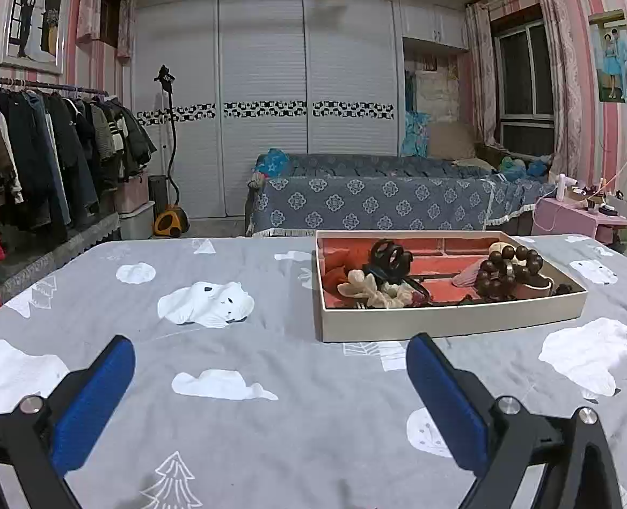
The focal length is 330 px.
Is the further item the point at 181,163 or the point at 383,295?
the point at 181,163

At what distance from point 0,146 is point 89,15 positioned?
188.6cm

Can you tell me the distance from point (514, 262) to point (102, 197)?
268.3cm

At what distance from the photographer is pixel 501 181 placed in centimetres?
175.9

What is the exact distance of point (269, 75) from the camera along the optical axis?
10.232 feet

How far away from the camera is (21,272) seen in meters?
1.12

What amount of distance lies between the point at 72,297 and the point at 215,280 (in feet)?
0.63

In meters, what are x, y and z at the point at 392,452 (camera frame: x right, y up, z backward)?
(0.055, -0.127, -0.182)

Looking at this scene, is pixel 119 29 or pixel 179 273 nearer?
pixel 179 273

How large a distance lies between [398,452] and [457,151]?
3.93 m

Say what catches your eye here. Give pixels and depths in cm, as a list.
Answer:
- black clip [388,257]: 36.3 cm
- bed [214,423]: 19.9 cm

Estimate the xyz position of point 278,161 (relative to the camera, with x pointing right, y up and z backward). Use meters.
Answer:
(-0.299, 0.814, -2.810)

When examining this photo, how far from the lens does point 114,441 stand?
0.544ft

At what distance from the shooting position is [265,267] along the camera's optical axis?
0.46m

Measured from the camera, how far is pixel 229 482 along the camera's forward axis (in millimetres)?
155

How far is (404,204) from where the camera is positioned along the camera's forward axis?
1.62 m

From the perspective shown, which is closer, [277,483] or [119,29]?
[277,483]

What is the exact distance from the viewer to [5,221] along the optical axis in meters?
1.20
